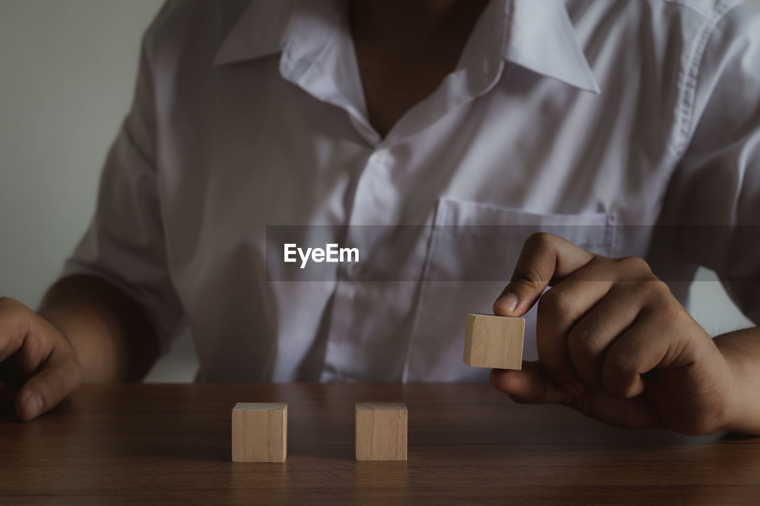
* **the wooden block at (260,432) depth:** 12 inches
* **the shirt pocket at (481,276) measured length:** 6 inches
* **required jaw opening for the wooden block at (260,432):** 1 inch
